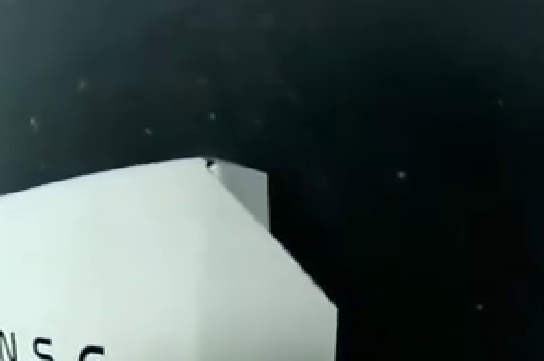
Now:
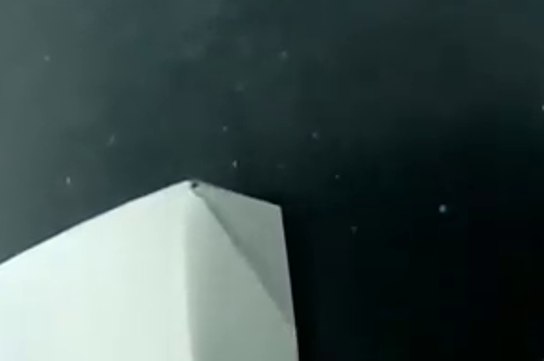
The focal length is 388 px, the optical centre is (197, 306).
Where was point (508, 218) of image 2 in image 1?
[458, 190]
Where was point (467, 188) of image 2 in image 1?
[425, 161]
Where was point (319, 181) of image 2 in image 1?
[294, 140]
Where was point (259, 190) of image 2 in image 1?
[235, 143]
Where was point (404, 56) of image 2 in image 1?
[383, 39]
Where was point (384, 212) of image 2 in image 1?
[351, 173]
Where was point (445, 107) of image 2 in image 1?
[414, 90]
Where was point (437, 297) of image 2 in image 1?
[393, 248]
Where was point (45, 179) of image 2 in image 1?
[4, 121]
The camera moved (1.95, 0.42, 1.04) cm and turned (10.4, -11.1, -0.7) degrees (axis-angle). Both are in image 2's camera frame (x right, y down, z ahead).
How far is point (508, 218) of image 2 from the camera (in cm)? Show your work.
Same point in image 1: (458, 190)
Lens distortion: too large to triangulate
Depth by eye ≈ 7.6 cm
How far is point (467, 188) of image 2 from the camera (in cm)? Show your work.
Same point in image 1: (425, 161)
Lens distortion: too large to triangulate
Depth by eye ≈ 8.2 cm
